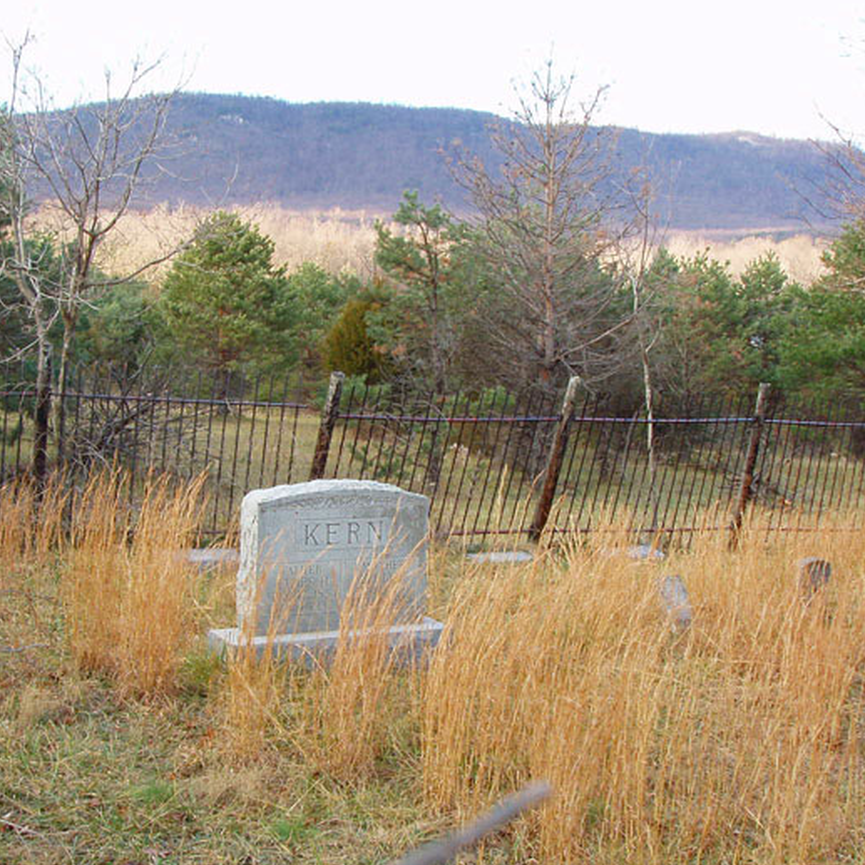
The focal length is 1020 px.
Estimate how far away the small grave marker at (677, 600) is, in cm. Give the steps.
Edge pixels: (668, 575), (685, 630)
Actual size across the view: about 35.5 cm
Size in pixels = sqrt((685 - 668)^2 + (630 - 575)^2) = 58 px
Distance = focal length * actual size / size in pixels = 1020 * 35.5 / 58 = 624.3 cm
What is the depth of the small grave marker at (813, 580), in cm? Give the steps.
Edge pixels: (810, 556), (810, 598)
Actual size across the view: about 26.7 cm
Size in pixels = 598 - 556 = 42 px
Distance = focal length * actual size / size in pixels = 1020 * 26.7 / 42 = 648.4 cm
